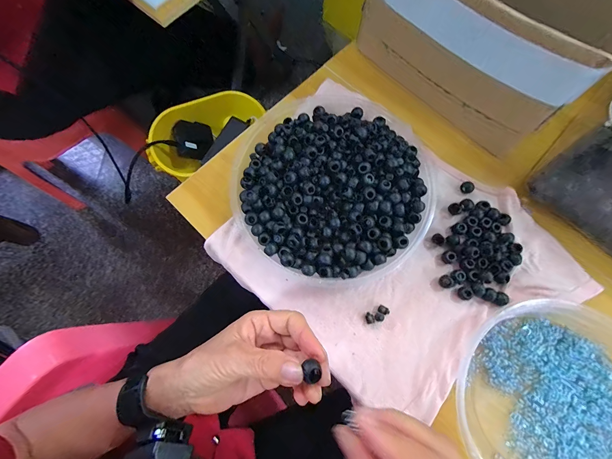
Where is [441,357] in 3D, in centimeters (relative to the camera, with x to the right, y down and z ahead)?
(14.6, 13.9, 29.6)

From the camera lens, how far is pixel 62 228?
867mm

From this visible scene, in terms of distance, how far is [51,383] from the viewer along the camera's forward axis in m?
0.338

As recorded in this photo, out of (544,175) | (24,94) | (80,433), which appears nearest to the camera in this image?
(80,433)

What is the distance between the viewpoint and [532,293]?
31.5cm

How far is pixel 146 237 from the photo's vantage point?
88.2 cm

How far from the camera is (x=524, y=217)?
1.115 ft

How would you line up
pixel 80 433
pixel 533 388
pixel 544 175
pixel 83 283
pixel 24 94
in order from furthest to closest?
pixel 83 283 > pixel 24 94 > pixel 544 175 > pixel 533 388 > pixel 80 433

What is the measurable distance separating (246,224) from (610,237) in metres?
0.410

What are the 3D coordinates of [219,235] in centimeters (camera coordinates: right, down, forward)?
(-10.7, 0.7, 33.8)

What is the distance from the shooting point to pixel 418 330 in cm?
30.5

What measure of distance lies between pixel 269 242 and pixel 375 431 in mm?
197

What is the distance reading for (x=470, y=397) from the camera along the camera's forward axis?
0.288 metres

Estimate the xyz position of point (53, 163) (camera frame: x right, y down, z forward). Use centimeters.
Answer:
(-84.0, -22.1, 90.7)

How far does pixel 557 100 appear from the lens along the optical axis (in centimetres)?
27.9

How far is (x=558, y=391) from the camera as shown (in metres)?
0.282

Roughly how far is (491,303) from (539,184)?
0.510ft

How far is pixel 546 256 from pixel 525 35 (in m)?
0.240

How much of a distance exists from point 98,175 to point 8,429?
33.91 inches

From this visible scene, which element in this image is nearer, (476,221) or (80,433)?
(80,433)

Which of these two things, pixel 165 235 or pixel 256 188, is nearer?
pixel 256 188

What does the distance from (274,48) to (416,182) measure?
97.7cm

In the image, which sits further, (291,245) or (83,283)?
(83,283)
